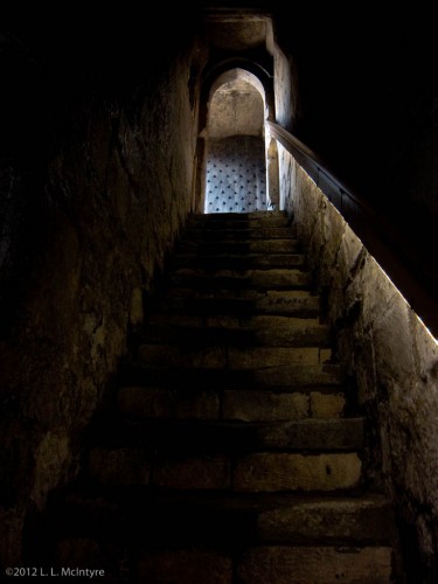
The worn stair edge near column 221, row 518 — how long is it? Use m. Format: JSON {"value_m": 1.06}
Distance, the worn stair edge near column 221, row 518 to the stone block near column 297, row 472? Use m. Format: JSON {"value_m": 0.32}
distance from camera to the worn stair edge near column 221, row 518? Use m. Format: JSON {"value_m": 1.26}
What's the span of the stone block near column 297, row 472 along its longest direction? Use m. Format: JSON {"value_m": 0.45}
